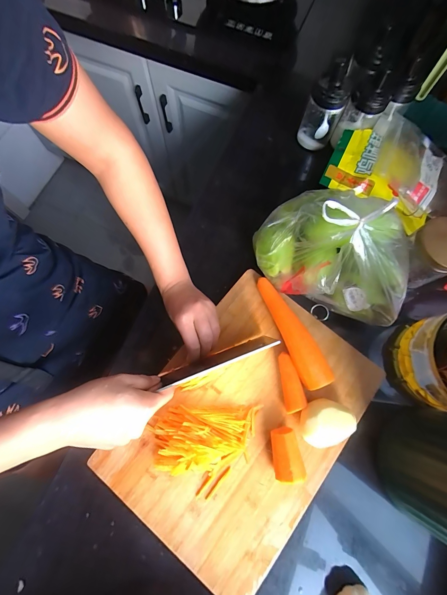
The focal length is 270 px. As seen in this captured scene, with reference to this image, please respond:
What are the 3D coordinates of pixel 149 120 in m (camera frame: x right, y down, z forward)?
(-0.220, -0.526, 0.813)

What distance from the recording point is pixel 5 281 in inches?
13.88

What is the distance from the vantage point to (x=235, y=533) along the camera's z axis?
14.27 inches

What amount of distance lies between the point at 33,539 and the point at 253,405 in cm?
35.1

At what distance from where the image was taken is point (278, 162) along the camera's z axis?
24.49 inches

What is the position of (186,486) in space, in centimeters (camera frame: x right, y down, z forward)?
(-5.1, 25.8, 37.4)

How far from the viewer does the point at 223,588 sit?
1.137 feet

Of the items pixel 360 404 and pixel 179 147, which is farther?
pixel 179 147

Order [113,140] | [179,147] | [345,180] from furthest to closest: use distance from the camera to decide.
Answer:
[179,147] → [345,180] → [113,140]

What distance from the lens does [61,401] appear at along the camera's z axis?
266 millimetres

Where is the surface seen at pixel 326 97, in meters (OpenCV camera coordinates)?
(0.167, -0.326, 0.448)

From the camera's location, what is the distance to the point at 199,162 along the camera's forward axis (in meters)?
0.90

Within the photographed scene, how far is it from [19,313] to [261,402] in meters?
0.36

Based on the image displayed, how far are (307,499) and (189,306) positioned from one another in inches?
12.31

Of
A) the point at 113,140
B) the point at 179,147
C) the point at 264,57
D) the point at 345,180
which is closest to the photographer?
the point at 113,140

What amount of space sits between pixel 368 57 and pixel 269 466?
71.7 cm

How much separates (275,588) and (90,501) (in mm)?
277

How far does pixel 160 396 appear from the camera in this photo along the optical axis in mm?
319

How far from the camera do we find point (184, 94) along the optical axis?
70.7 cm

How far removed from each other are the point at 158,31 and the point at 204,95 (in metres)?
0.19

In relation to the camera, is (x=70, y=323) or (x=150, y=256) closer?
(x=150, y=256)

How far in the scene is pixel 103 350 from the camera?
1.741ft

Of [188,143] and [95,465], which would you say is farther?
[188,143]
